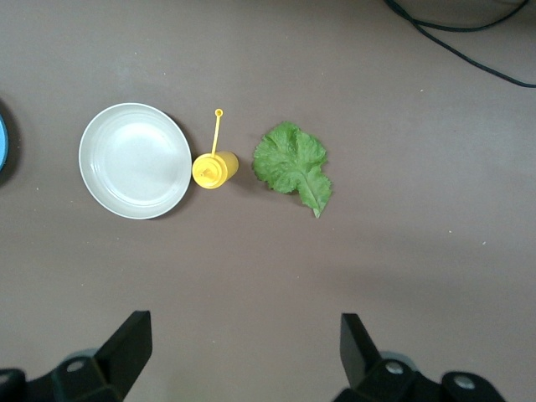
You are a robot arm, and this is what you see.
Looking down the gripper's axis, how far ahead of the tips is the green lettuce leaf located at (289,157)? ~40.2 cm.
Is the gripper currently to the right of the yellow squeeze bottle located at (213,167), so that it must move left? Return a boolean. True
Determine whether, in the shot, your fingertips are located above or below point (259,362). Above.
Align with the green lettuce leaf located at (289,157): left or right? Right.
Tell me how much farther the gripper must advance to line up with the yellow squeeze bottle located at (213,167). ~26.8 cm.
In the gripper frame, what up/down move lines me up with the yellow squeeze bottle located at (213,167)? Up: 7.4 cm.
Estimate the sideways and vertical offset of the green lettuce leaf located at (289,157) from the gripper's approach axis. Right: 4.7 cm, up: 9.1 cm.
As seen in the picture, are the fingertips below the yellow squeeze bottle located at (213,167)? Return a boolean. True.
